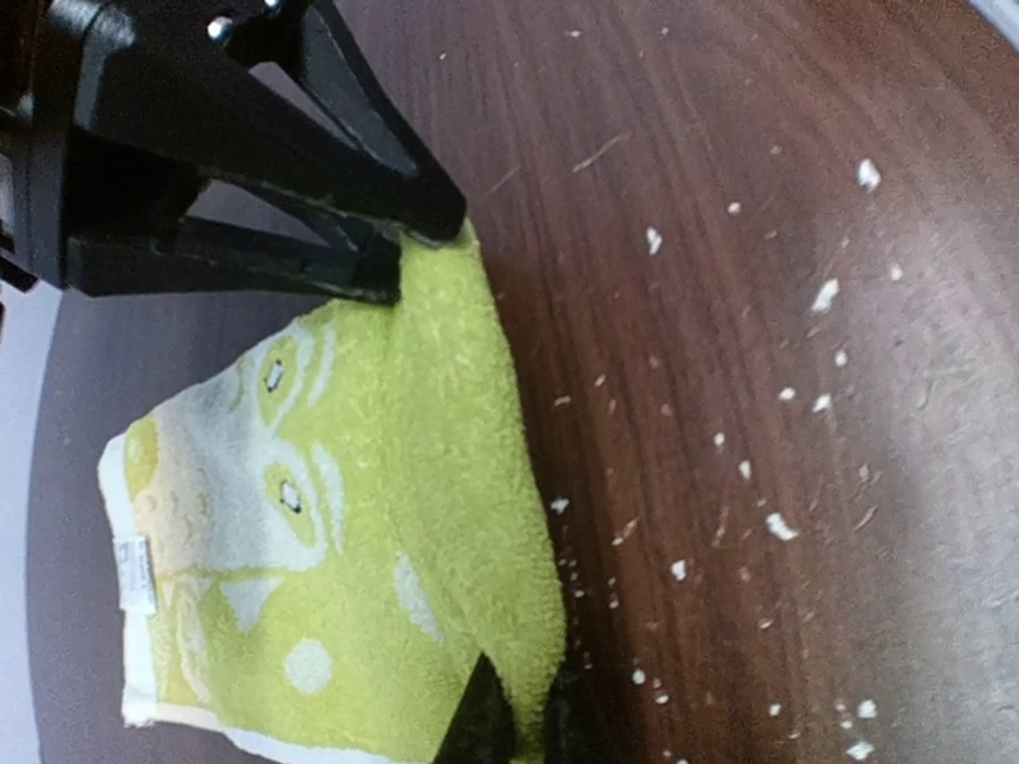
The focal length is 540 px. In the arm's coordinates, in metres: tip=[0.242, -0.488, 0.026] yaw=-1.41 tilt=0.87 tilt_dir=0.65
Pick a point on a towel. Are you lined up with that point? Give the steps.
Towel: pixel (327, 518)
Going straight down, the gripper lands at: (558, 665)
Gap right in the picture ≈ -0.063 m
Gap up in the picture ≈ 0.031 m
Picture right, in the arm's axes = (cos(yaw), sin(yaw)) = (cos(-1.41), sin(-1.41)) = (0.160, -0.987)
Picture up, in the arm's axes = (-sin(yaw), cos(yaw)) = (0.987, 0.160)
Move = gap right × picture right + gap up × picture up = -0.063 × (0.160, -0.987) + 0.031 × (0.987, 0.160) = (0.021, 0.067) m
New position = tip + move = (0.242, -0.488) + (0.021, 0.067) = (0.263, -0.421) m
Distance to move = √(0.021² + 0.067²) = 0.070 m
Lined up (within 0.02 m)? 0.070 ≥ 0.02, so no
